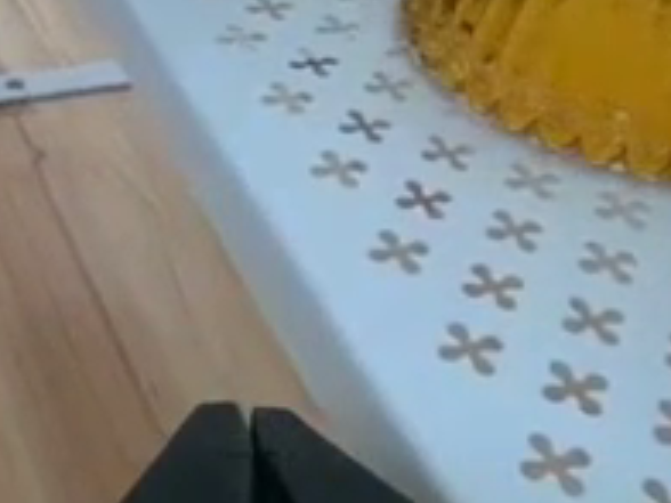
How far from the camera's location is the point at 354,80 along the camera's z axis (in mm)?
157

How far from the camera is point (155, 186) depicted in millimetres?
352

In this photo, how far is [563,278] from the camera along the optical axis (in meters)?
0.13

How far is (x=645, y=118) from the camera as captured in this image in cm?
14.9

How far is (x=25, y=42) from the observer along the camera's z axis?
400mm

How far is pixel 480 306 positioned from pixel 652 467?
25 millimetres

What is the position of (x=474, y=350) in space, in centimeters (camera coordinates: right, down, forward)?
(1.4, 1.0, 12.1)

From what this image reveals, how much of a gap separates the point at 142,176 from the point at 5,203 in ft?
0.15

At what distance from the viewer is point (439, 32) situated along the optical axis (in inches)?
6.34

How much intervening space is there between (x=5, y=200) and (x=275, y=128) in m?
0.21

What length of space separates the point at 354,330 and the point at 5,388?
0.600 feet

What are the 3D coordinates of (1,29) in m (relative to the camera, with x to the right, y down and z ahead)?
(-0.125, -0.083, 0.404)

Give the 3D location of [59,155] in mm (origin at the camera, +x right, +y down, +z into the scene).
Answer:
(-90, -31, 354)

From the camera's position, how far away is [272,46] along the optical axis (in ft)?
0.53

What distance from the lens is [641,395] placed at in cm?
12.1

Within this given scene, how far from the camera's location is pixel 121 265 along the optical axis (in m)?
0.32

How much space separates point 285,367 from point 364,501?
220mm
